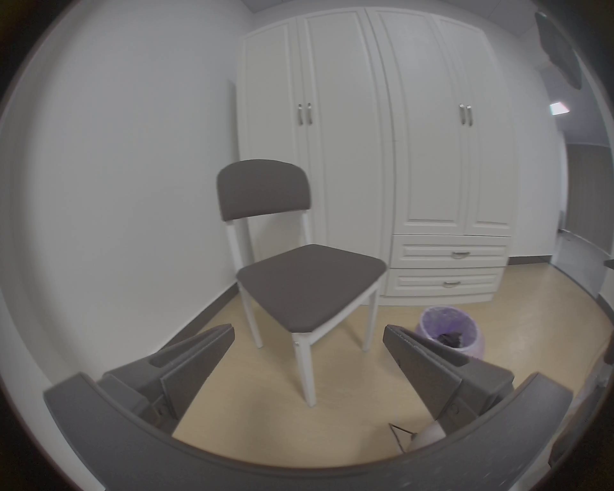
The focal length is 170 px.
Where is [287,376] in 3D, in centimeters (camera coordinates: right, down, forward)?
(-7.6, 52.1, 55.7)

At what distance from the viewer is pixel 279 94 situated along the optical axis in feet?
2.15

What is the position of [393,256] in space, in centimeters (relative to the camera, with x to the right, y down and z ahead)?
(44.3, 4.9, 79.3)

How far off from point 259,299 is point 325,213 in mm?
568

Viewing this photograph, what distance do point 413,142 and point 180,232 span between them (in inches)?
47.23

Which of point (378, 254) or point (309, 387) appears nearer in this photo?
point (309, 387)

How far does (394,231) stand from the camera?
755 millimetres

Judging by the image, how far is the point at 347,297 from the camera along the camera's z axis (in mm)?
361

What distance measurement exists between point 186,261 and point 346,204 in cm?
86.8

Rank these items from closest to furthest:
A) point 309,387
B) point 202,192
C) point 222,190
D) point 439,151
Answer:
point 309,387, point 222,190, point 439,151, point 202,192

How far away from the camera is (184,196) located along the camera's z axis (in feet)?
2.36

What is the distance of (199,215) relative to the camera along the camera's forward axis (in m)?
0.83

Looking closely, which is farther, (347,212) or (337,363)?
(347,212)

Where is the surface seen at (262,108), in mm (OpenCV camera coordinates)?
(-237, -729, 700)

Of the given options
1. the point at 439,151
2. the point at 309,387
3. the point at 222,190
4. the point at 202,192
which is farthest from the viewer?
the point at 202,192

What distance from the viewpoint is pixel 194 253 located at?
0.80 m

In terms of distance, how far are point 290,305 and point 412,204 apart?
71.6 centimetres

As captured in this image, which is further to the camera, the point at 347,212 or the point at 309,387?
the point at 347,212

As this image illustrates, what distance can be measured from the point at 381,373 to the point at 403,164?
2.936 ft

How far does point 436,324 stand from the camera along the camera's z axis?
0.50 metres

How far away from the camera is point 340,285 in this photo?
1.310ft

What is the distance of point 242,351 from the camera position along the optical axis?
0.67m

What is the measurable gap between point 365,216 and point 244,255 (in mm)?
820
